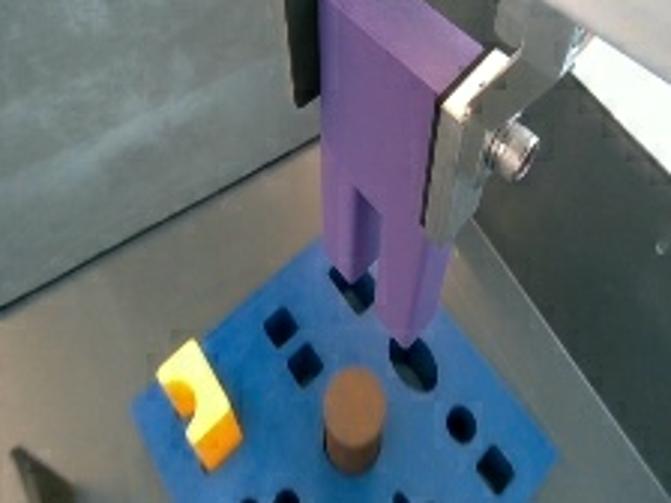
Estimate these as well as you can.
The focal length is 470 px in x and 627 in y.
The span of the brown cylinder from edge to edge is 37mm.
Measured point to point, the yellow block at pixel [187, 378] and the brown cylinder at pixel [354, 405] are 112mm apart.
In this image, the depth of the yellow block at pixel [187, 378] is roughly 309mm.
